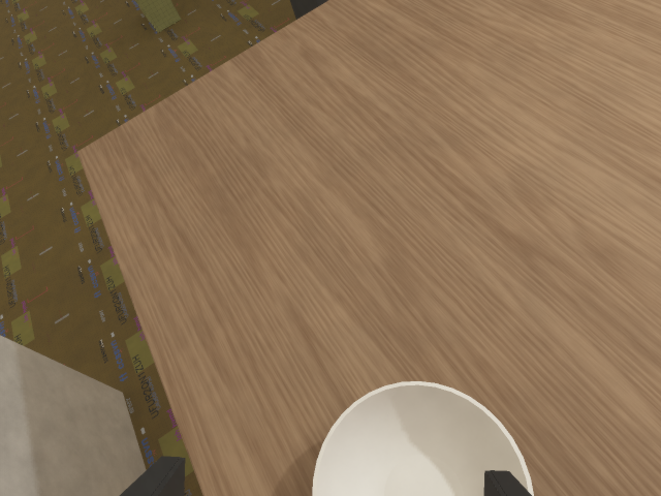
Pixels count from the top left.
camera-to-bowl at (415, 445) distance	38.3 cm
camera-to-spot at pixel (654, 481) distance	33.6 cm
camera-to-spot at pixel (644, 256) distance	42.3 cm
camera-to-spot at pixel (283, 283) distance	50.6 cm
